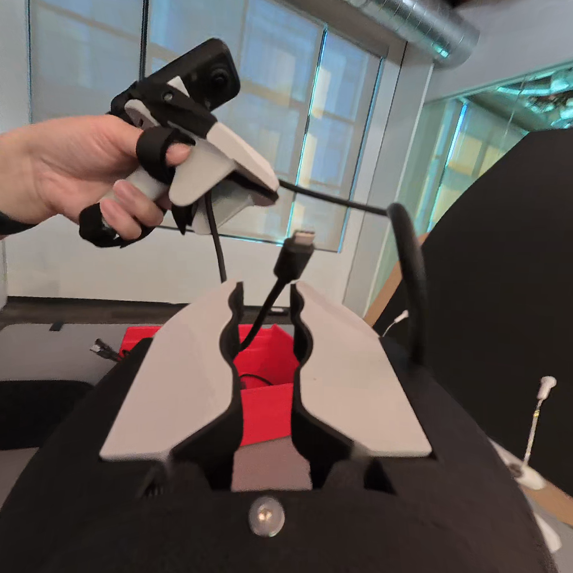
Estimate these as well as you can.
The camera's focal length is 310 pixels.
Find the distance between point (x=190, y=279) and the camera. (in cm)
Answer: About 297.3 centimeters
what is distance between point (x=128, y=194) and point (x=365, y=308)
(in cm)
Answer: About 355.0 centimeters
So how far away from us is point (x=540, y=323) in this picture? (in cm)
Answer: About 33.3 centimeters
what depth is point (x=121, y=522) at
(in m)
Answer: About 0.046 meters
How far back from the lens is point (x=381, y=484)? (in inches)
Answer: About 2.4 inches
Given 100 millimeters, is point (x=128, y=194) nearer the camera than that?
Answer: No
